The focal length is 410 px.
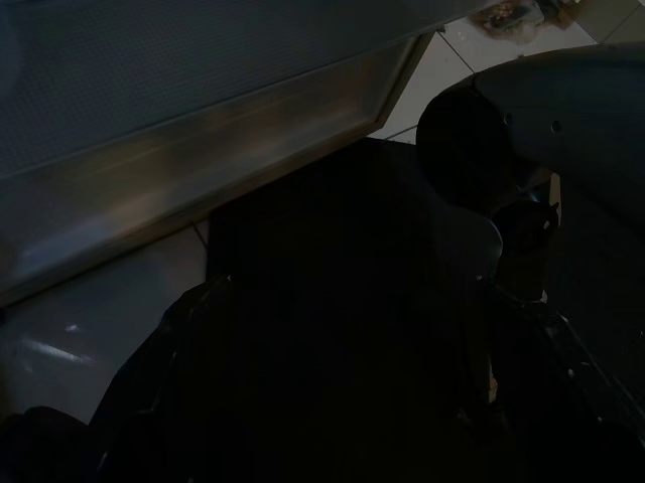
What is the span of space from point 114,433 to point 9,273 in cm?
44.9

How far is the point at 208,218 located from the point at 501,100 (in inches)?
15.10

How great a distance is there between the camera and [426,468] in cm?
44.1

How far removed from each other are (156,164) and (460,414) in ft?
1.419

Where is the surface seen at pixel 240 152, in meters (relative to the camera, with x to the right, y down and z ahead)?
(-0.105, -0.103, 0.486)

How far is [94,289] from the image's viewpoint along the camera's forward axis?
1.527ft

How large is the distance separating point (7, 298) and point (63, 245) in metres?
0.081

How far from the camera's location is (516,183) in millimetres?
286

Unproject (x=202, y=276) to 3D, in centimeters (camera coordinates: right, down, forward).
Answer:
(-15.4, 4.5, 49.6)

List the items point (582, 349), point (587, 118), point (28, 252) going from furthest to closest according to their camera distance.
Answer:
point (28, 252) → point (587, 118) → point (582, 349)

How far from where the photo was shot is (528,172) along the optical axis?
27.5cm

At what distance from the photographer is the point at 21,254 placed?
1.333ft

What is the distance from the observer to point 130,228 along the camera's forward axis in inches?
18.16

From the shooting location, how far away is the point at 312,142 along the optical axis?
55.3 cm

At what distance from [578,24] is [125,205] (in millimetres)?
1046

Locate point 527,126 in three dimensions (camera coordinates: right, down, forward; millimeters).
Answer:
(116, -66, 240)

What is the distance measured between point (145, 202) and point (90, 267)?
3.97 inches

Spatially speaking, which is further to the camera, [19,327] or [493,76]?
[19,327]

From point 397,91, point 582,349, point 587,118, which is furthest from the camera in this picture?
point 397,91

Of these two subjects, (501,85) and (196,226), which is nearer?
(501,85)

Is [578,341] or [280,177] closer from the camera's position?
[578,341]

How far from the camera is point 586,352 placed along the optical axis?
75 millimetres

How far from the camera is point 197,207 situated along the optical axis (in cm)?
50.0
